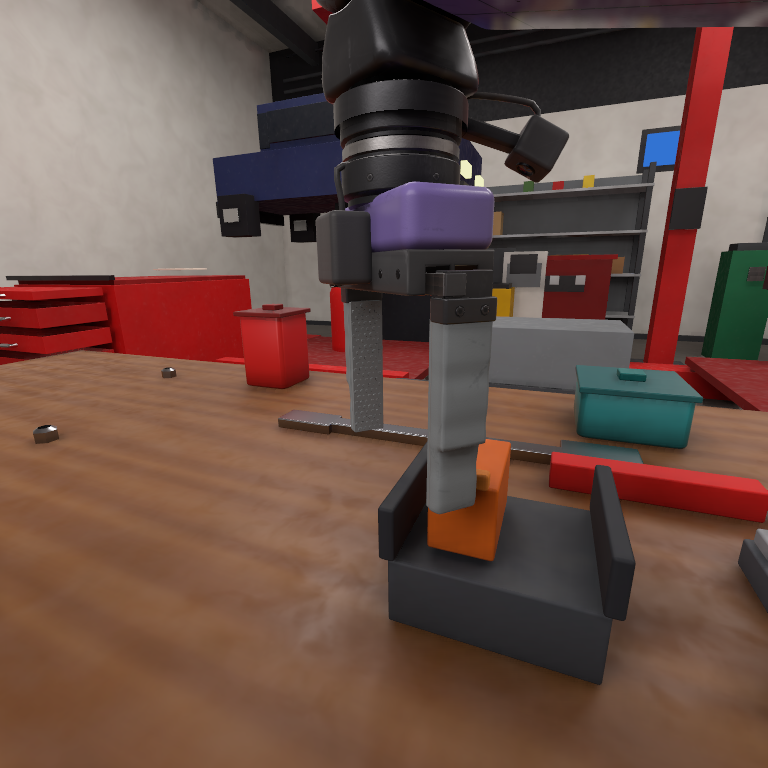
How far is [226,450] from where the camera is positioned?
507 mm

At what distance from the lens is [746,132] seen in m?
5.309

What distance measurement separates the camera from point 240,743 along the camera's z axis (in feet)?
0.639

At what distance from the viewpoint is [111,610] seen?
10.70 inches

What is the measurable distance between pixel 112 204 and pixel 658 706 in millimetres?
6317

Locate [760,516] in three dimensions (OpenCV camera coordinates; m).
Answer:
(0.316, 0.111, 0.351)

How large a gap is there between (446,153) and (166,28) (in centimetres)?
750.8

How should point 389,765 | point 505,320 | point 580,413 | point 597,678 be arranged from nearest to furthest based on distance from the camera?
1. point 389,765
2. point 597,678
3. point 580,413
4. point 505,320

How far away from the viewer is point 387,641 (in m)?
0.247

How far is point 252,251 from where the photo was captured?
7.375 metres

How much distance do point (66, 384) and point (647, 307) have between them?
7119 millimetres

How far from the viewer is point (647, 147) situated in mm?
5691

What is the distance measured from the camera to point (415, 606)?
250 mm

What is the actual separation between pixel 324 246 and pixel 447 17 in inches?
4.95

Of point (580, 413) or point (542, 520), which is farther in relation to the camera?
point (580, 413)

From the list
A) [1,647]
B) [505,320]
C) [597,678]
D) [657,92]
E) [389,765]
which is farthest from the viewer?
[657,92]

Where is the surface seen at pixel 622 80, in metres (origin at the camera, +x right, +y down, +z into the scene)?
(3.211, -4.086, 5.630)

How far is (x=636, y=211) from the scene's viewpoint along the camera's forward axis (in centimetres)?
526.5

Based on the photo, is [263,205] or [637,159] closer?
[263,205]

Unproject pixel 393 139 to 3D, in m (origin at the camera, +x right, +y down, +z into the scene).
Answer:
(0.004, -0.114, 0.195)

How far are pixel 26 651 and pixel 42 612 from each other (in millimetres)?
32

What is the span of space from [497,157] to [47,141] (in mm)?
5709

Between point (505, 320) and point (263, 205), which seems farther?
point (263, 205)
